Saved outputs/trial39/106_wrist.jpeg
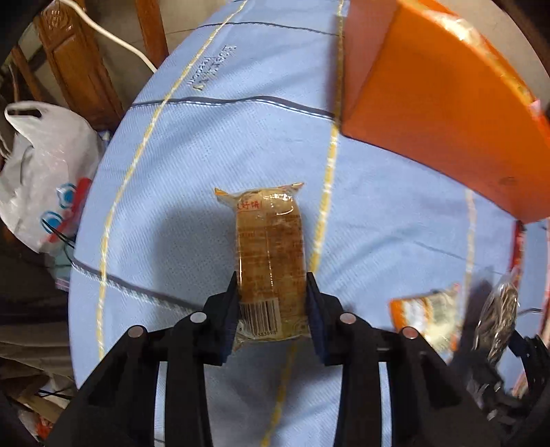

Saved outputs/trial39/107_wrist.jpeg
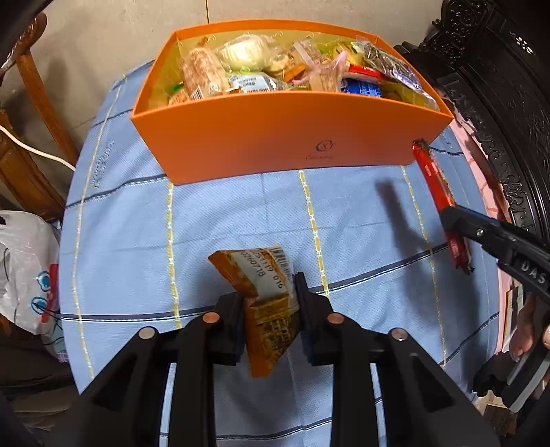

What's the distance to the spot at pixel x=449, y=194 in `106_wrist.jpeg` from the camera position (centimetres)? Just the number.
14.7

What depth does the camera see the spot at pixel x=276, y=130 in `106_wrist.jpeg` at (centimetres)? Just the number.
15.2

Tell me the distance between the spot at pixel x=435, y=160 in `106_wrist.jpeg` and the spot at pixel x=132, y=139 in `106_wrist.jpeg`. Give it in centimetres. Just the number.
27.3

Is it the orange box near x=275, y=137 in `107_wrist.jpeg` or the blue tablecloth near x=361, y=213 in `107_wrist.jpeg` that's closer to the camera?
orange box

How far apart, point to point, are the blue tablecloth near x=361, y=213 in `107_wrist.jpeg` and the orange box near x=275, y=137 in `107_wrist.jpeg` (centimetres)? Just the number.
13.7

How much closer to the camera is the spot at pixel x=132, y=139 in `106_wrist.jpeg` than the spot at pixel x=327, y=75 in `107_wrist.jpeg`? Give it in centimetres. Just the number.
2.6

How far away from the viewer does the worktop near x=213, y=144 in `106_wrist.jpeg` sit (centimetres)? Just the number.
14.9

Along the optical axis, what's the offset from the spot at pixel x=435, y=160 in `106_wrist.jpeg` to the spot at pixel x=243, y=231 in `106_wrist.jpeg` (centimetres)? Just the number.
-3.1

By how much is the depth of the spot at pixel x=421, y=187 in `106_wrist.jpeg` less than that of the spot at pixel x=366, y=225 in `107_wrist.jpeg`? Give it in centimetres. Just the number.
9.1

